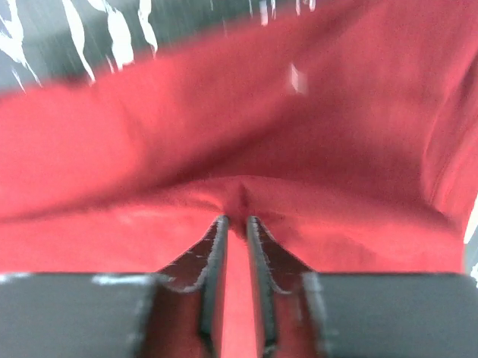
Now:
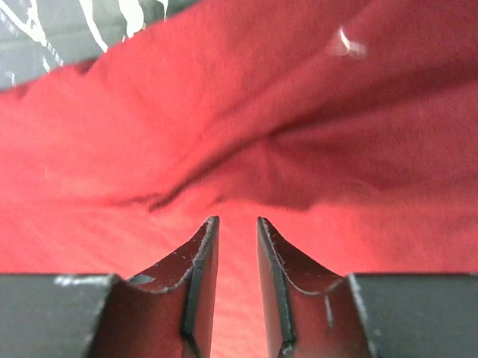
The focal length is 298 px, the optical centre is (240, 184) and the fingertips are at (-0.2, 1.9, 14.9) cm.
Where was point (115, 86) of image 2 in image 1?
[108, 105]
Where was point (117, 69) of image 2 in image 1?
[110, 91]
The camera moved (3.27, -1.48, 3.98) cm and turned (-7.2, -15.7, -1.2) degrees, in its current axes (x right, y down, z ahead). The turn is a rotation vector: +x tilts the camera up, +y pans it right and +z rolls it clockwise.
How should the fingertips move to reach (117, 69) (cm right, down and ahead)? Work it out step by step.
Same point in image 1: (110, 91)
Lens distortion: small
With the camera's turn undone = (110, 91) rotated by (7.2, 15.7, 1.2) degrees = (197, 55)
Shift in x = 197 - 117 = 80 px
Pixels from centre = 197 - 240 = -43 px
Depth = (focal length * move right - pixels from centre * move ahead) / shift = (298 * 3.27 - (-43) * 3.98) / 80 = (974.46 - (-171.14)) / 80 = 1145.6 / 80 = 14.3 cm
Right of the camera = (x - centre x) * depth / focal length = (117 - 240) * 14.3 / 298 = -5.9 cm
Down from the camera = (y - centre y) * depth / focal length = (69 - 184) * 14.3 / 298 = -5.5 cm
Offset = (right, down, depth) - fingertips = (-5.9, -5.5, 14.3) - (-0.2, 1.9, 14.9) = (-5.7, -7.4, -0.6) cm
Is that point where the fingertips would close? no
